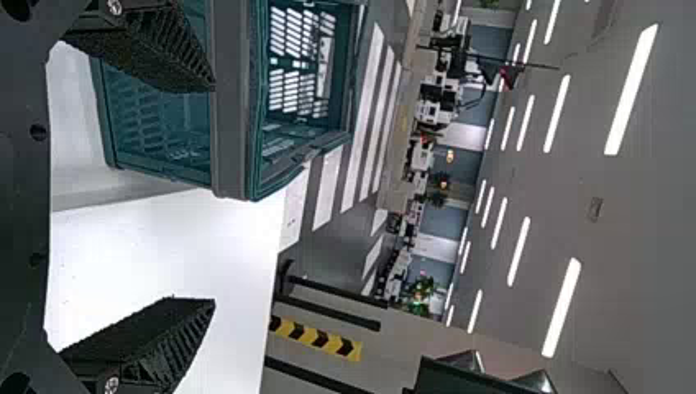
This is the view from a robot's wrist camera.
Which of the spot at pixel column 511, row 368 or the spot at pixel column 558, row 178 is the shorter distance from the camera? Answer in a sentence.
Of the spot at pixel column 511, row 368 and the spot at pixel column 558, row 178, the one in front from the camera's view is the spot at pixel column 511, row 368.
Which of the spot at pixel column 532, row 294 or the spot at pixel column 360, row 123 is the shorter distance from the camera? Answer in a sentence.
Of the spot at pixel column 532, row 294 and the spot at pixel column 360, row 123, the one in front from the camera's view is the spot at pixel column 360, row 123.
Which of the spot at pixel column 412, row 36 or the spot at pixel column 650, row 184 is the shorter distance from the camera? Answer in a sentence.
Of the spot at pixel column 412, row 36 and the spot at pixel column 650, row 184, the one in front from the camera's view is the spot at pixel column 650, row 184.
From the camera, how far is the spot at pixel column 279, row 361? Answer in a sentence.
The spot at pixel column 279, row 361 appears at a camera distance of 5.9 feet.
